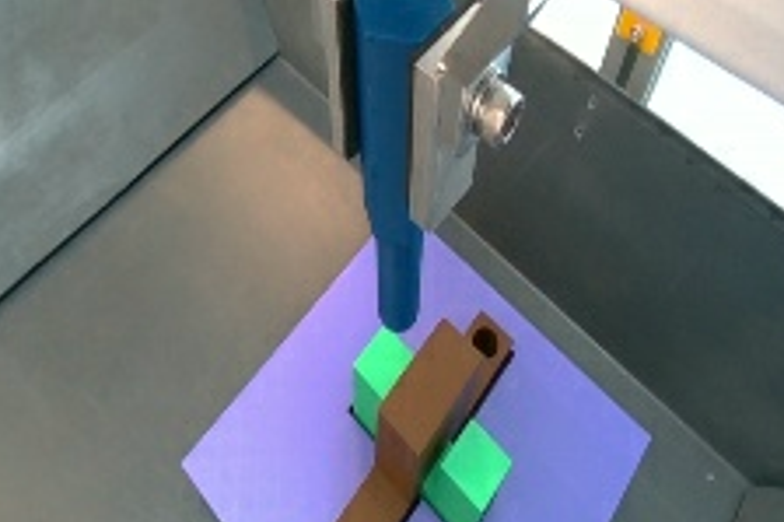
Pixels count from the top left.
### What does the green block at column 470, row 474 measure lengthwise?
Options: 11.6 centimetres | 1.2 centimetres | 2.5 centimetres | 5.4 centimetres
5.4 centimetres

